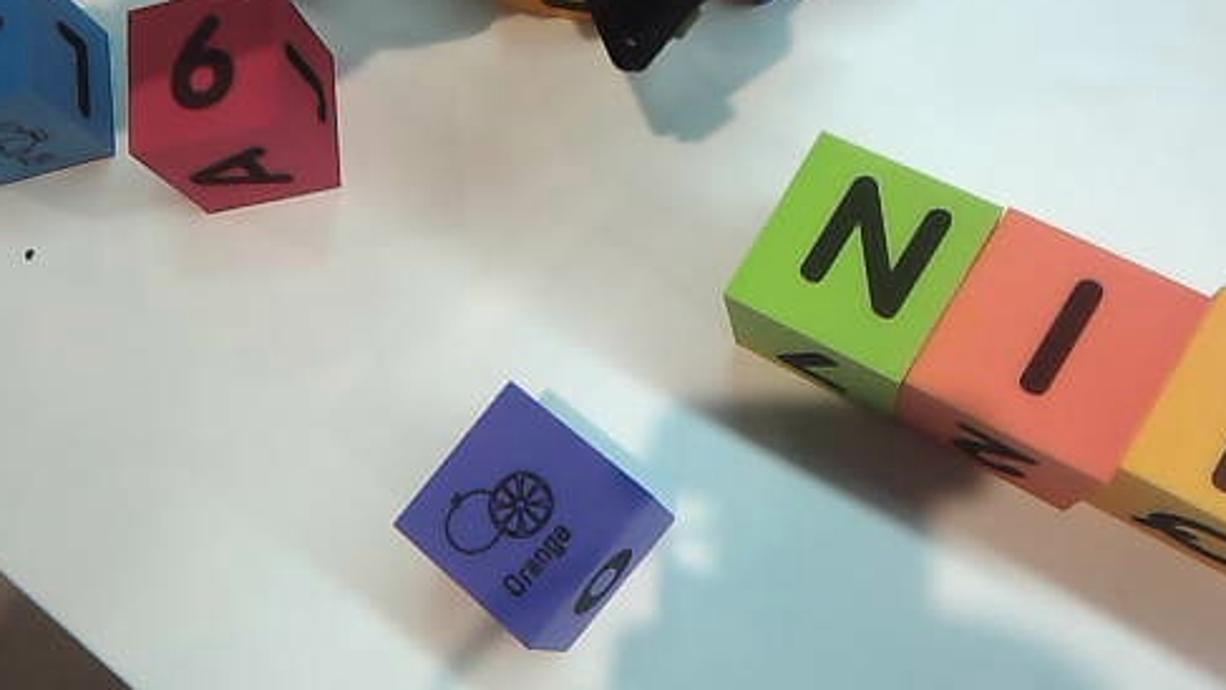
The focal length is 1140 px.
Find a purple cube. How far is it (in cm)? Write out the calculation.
Location: (524, 514)
Opposite edges: (451, 456), (613, 591)
Span in pixels = √((613 − 451)² + (591 − 456)²) = 211 px
Actual span ≈ 6.2 cm
Distance from the camera = focal length × actual span / span in pixels = 1140 × 6.2 / 211 = 33.5 cm
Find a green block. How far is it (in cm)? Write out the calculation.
Location: (849, 280)
Opposite edges: (768, 219), (940, 313)
Span in pixels = √((940 − 768)² + (313 − 219)²) = 196 px
Actual span ≈ 5.0 cm
Distance from the camera = focal length × actual span / span in pixels = 1140 × 5.0 / 196 = 29.1 cm
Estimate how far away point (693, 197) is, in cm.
37.1
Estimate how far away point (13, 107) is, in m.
0.397
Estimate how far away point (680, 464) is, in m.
0.354
